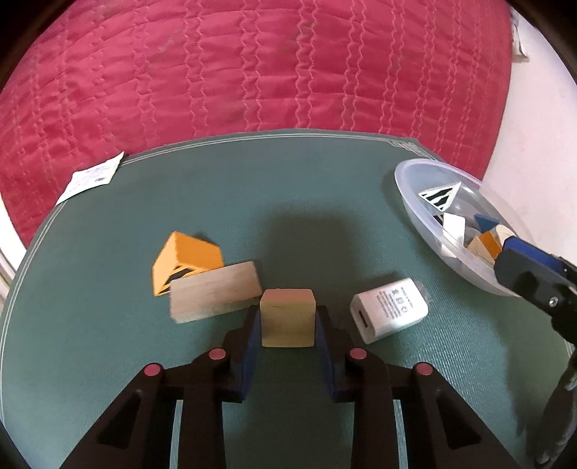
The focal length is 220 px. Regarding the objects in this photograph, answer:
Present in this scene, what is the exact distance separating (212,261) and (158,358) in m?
0.079

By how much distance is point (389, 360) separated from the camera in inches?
4.55

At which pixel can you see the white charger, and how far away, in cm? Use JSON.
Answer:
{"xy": [390, 310], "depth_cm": 11.6}

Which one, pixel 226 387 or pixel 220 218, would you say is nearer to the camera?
pixel 226 387

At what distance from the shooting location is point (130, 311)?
0.423 ft

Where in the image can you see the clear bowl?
[415, 188]

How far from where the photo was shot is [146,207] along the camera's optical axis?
8.20 inches

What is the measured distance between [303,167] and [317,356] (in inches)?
8.85

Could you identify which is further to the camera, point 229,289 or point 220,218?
point 220,218

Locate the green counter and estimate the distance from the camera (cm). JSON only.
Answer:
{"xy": [307, 202], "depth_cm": 21.6}

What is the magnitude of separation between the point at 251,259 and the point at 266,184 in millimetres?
107

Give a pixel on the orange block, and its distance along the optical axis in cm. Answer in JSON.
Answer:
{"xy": [186, 262], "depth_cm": 13.1}

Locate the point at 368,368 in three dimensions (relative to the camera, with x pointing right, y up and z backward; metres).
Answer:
(0.028, -0.041, -0.068)

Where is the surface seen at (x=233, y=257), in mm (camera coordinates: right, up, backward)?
(-43, -3, -167)

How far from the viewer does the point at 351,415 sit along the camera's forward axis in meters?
0.095

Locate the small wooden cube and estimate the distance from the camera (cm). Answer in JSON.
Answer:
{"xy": [287, 318], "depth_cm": 11.5}

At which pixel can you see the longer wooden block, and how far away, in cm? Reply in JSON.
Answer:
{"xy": [215, 291], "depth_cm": 12.9}

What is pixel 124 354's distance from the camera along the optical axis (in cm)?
10.7

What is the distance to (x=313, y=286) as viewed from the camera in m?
0.151

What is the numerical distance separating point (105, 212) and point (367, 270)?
0.986ft

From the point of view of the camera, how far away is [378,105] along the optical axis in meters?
0.377

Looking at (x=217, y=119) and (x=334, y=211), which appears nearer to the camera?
(x=334, y=211)

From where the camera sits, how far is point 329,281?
155 millimetres
